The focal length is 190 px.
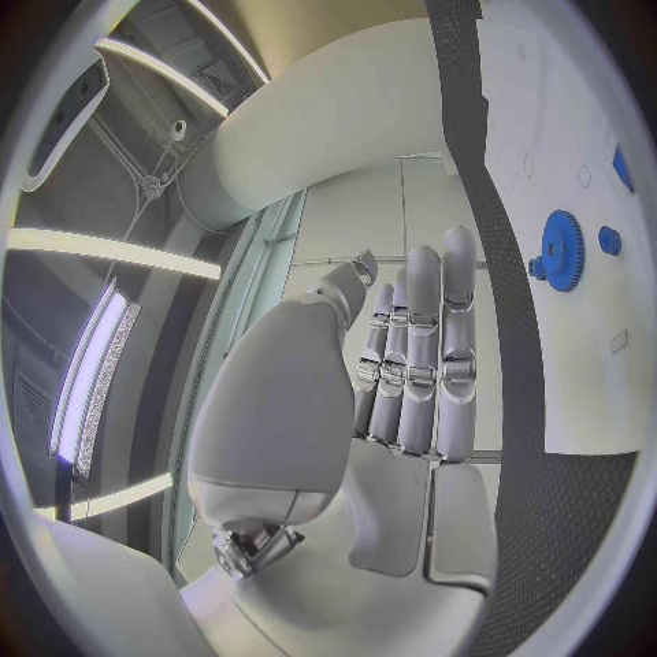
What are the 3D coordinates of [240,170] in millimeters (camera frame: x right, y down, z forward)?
(-686, -969, 1109)

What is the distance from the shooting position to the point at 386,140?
862 millimetres

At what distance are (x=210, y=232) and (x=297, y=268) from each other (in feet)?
3.70

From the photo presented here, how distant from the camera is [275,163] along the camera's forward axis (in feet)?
3.52

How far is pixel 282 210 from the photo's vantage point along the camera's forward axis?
2060 mm

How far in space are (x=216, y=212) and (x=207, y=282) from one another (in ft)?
1.81

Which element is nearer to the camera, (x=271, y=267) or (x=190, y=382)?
(x=190, y=382)

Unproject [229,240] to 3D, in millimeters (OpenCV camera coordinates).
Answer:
(-1070, -762, 1696)

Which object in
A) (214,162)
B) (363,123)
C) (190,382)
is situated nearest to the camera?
(363,123)

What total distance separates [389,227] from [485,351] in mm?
849

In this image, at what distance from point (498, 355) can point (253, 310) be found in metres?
1.96

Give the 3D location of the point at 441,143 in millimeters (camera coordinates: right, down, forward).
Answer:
(656, -898, 781)

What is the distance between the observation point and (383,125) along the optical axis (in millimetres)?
786

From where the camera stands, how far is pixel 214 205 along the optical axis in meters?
1.34

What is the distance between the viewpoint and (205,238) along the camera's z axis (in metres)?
1.56

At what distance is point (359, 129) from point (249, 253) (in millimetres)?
1434

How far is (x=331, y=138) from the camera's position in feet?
2.98

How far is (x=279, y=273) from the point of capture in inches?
68.61

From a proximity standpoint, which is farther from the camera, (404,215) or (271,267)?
(271,267)

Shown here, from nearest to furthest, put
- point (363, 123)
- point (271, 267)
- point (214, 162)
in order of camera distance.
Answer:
point (363, 123) → point (214, 162) → point (271, 267)

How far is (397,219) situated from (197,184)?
1.64 meters

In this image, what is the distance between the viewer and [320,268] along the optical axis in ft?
4.12

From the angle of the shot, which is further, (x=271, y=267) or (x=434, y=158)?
(x=271, y=267)
